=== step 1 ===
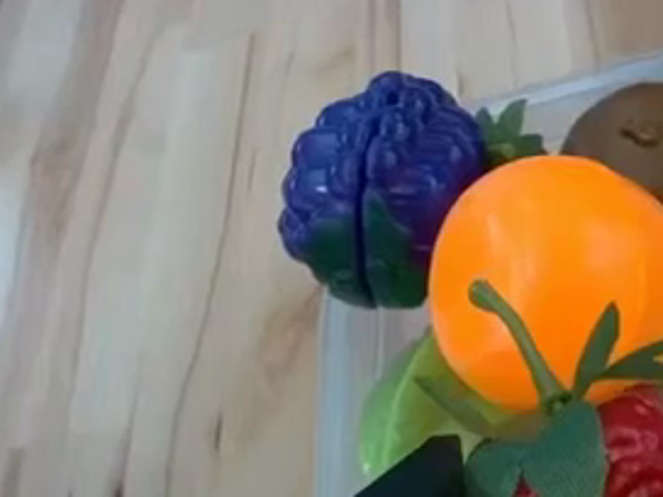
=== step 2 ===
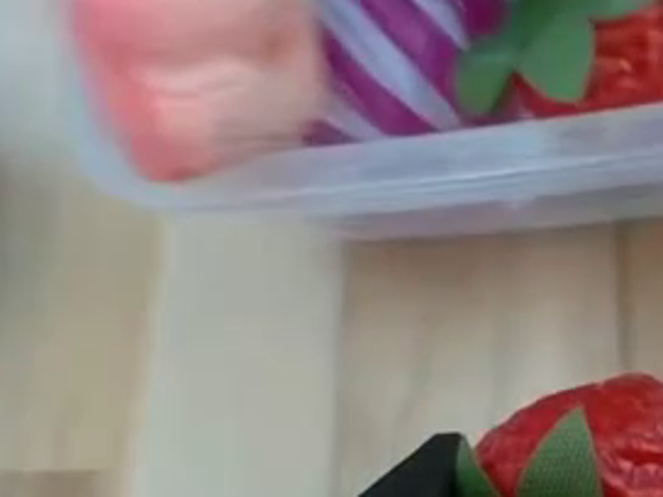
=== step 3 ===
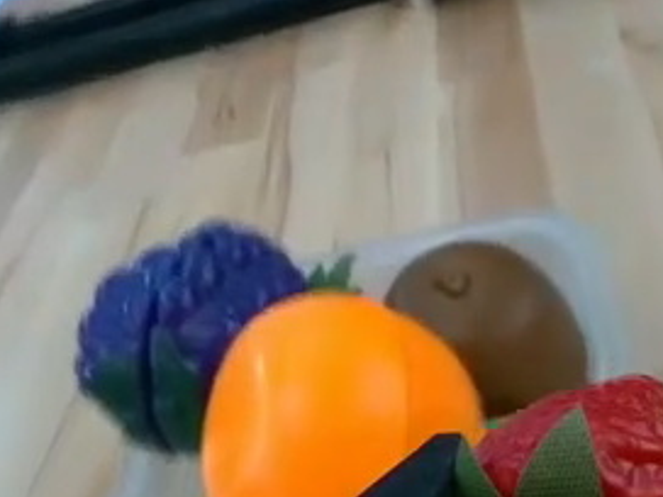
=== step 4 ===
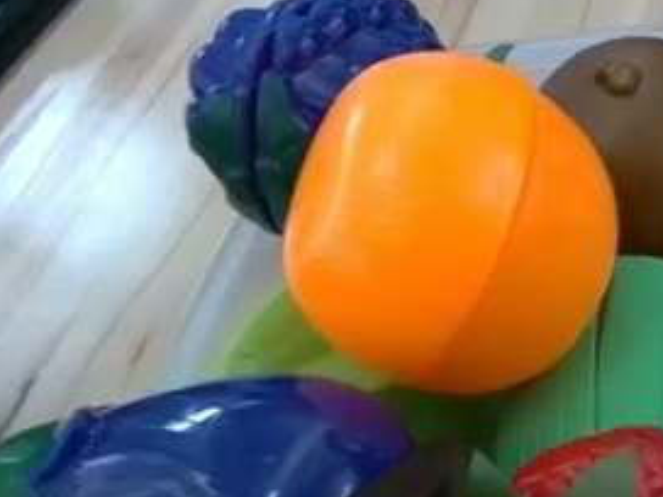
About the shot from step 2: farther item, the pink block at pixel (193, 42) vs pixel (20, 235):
Pixel (20, 235).
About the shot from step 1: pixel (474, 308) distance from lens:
14.1 centimeters.
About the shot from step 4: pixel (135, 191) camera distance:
32.2 centimeters.
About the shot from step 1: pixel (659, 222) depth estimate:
14.3 centimeters.
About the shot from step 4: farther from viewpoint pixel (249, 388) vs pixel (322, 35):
Pixel (322, 35).
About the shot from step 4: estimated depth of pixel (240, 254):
26.6 centimeters.
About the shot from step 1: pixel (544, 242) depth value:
13.7 centimeters.
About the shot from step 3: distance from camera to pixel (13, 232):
42.0 centimeters.
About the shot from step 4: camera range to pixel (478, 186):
10.9 centimeters.
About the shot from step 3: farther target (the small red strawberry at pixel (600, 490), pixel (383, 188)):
Pixel (383, 188).
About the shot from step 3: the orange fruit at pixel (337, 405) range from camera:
13.5 centimeters.
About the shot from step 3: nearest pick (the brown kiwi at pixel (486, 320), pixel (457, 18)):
The brown kiwi at pixel (486, 320).
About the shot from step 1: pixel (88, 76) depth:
42.3 centimeters.
